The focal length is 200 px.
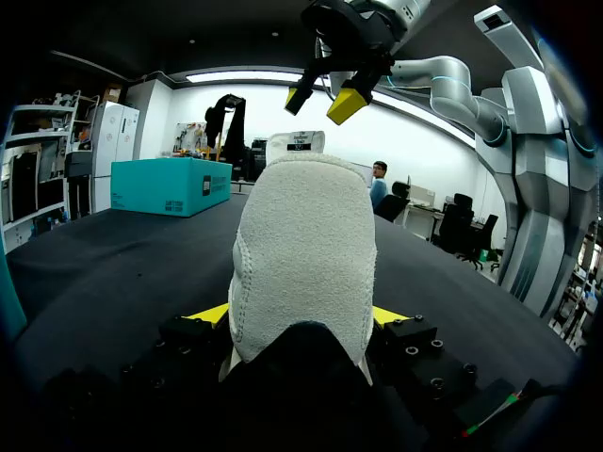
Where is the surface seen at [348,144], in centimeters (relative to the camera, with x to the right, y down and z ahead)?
(79.5, -141.8, 299.0)

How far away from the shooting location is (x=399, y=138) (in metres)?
2.99

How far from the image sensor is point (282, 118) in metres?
2.85

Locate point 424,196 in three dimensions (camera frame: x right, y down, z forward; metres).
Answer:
(2.411, -0.666, 3.269)

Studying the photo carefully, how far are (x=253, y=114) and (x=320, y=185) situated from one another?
134.17 inches

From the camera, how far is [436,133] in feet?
9.72

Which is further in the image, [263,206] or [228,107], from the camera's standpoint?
[228,107]

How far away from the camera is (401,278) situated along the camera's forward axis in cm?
25.9

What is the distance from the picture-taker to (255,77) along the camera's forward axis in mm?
2428

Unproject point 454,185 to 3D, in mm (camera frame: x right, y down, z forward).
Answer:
(3349, -969, 3266)

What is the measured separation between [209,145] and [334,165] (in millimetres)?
2506

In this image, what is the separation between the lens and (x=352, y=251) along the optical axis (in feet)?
0.24

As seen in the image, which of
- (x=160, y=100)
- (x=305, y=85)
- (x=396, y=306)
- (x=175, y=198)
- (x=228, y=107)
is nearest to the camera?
(x=396, y=306)

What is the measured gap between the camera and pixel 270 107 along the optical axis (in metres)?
2.80

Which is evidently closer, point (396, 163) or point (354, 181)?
point (354, 181)

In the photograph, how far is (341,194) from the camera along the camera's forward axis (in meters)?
0.08

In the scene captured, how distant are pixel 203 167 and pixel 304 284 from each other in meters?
0.50

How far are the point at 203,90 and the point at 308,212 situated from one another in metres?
4.00

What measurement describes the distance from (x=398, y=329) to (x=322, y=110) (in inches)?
135.74

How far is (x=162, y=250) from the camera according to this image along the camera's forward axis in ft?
0.77

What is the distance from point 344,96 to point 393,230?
0.53m

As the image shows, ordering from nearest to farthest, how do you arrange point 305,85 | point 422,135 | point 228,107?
point 305,85
point 228,107
point 422,135
